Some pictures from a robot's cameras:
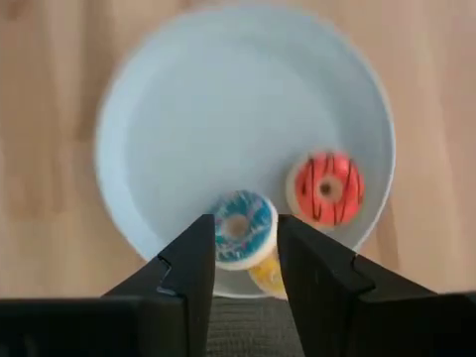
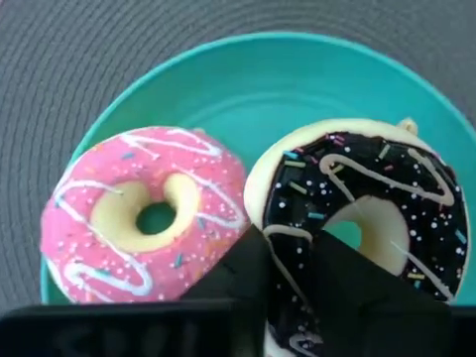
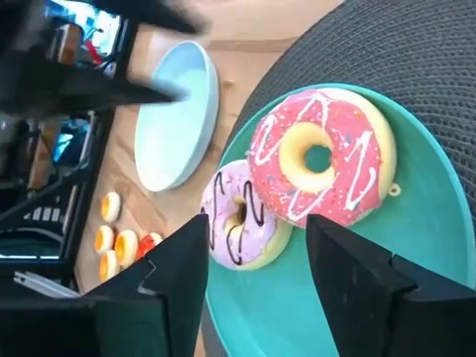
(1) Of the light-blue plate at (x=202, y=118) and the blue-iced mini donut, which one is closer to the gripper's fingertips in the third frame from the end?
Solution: blue-iced mini donut
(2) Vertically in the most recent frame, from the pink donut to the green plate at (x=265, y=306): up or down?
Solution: down
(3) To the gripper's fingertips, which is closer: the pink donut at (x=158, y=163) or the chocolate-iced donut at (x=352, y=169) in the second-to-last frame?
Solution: chocolate-iced donut
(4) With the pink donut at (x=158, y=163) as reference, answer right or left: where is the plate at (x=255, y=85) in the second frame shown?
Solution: right
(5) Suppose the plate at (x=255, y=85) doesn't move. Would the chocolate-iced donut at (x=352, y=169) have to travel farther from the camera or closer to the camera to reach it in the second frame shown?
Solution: farther
